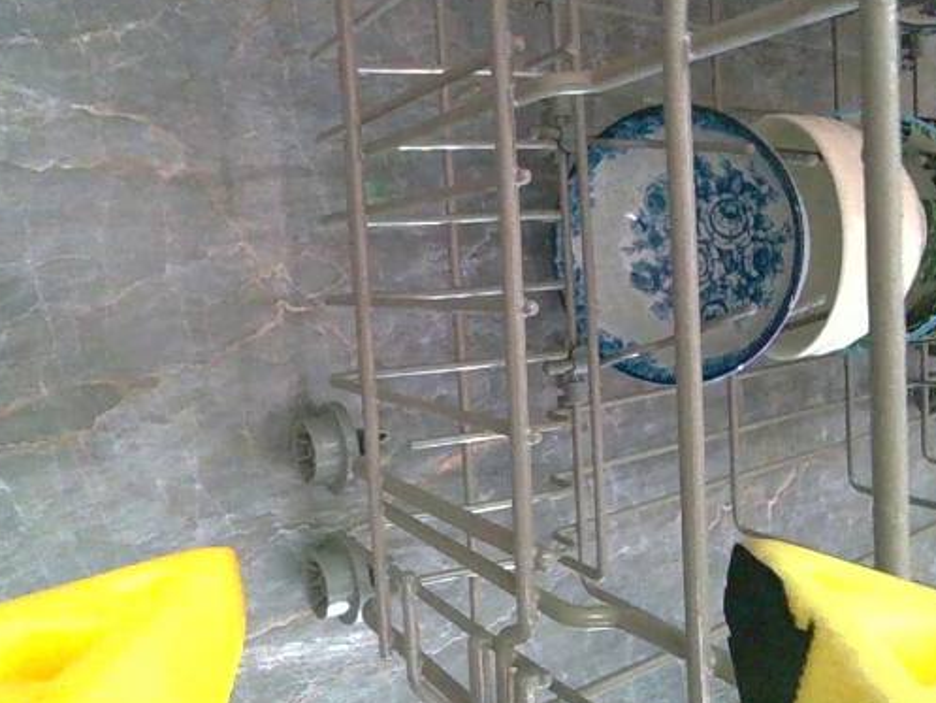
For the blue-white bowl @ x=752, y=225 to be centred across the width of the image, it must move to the left.
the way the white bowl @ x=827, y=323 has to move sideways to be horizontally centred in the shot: left.
